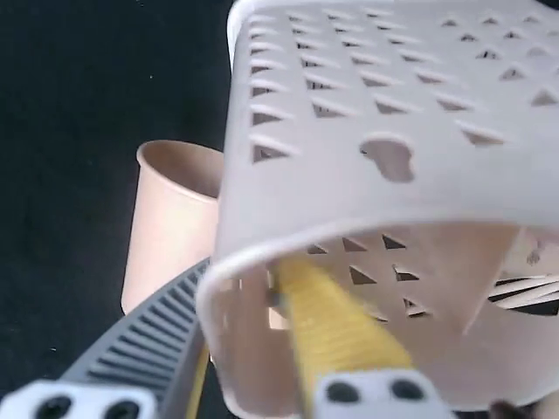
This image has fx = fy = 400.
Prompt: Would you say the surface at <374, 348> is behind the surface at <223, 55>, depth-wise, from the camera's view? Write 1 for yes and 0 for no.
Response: 0

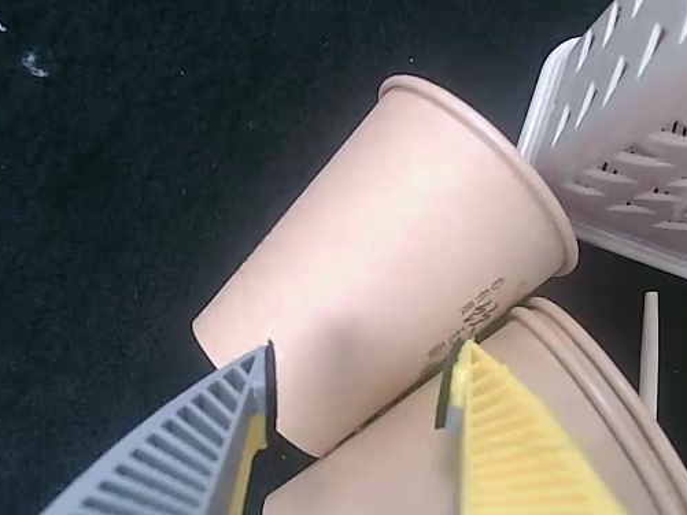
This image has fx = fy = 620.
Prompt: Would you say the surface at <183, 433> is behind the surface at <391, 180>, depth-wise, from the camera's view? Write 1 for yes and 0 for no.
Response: 0

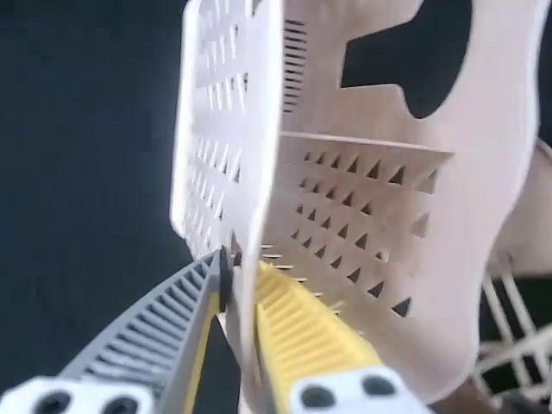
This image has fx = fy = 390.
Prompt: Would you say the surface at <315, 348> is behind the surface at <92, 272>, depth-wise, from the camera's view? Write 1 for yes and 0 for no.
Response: 0

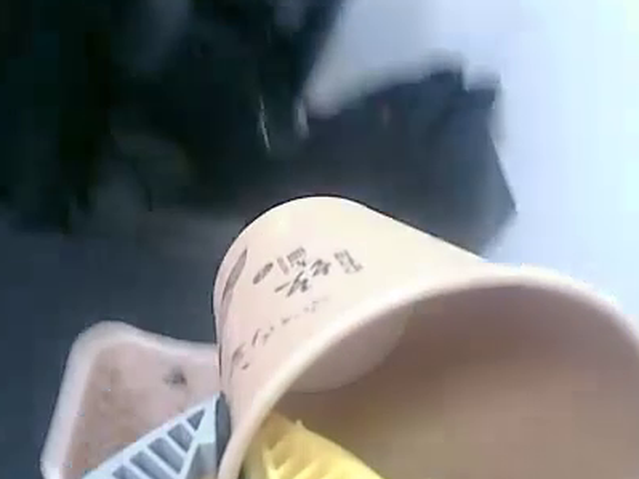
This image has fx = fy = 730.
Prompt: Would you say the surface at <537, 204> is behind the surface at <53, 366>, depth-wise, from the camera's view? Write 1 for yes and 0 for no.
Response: 1

